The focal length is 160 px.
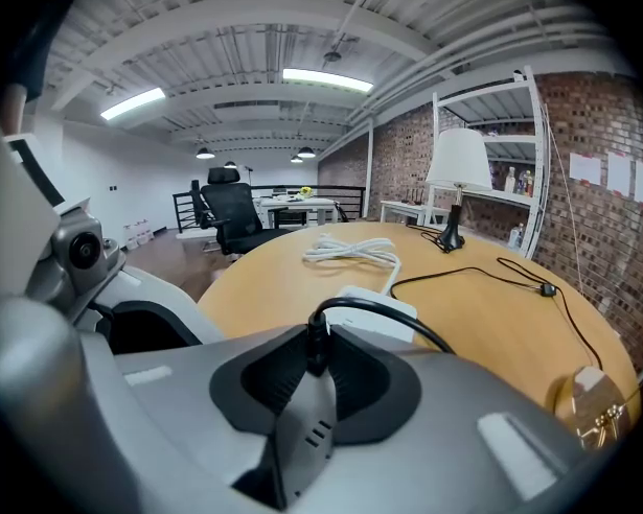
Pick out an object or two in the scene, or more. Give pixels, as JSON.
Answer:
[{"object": "black plug", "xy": [309, 342]}]

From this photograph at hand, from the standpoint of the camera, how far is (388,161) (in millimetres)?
2368

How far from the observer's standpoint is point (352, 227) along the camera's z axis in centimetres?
58.1

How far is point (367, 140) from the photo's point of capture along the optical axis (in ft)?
8.977

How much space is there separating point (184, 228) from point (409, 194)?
4.654 meters

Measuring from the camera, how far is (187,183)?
3.531 meters

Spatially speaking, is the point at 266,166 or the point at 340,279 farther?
the point at 266,166

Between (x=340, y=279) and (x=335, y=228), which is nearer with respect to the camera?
(x=340, y=279)

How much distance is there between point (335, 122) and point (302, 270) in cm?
420.7

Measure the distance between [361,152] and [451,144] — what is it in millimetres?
3452

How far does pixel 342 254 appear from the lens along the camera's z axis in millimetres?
307

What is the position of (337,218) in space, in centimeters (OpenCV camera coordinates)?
(15.6, -38.0, 152.5)

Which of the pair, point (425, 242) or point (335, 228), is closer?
point (425, 242)

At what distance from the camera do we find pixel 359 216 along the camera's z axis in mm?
3270

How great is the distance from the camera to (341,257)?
1.076 ft

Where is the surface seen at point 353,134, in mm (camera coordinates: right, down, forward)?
(756, -2871, 3039)

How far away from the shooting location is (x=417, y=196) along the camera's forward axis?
1943 mm

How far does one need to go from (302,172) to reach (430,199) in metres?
4.225
